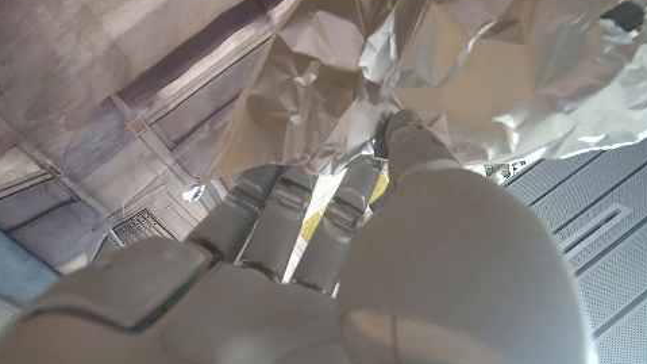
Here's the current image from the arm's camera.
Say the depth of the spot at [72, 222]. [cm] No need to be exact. 61 centimetres
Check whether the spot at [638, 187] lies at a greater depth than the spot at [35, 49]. yes
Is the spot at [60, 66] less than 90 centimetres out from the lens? yes
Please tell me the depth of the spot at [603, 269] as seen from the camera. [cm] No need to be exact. 130 centimetres
